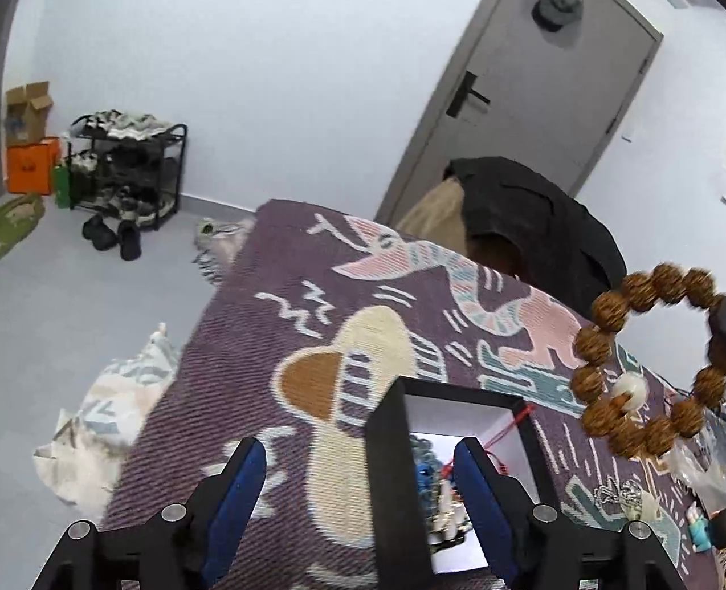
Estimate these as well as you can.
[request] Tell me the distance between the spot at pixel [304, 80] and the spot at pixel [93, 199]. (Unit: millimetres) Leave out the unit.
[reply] 1190
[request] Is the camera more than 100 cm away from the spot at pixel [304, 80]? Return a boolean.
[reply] True
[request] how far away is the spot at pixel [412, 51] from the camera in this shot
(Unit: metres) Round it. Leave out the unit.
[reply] 1.24
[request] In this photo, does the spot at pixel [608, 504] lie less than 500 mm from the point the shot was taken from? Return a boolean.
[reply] True
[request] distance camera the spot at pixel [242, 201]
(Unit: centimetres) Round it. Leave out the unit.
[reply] 167
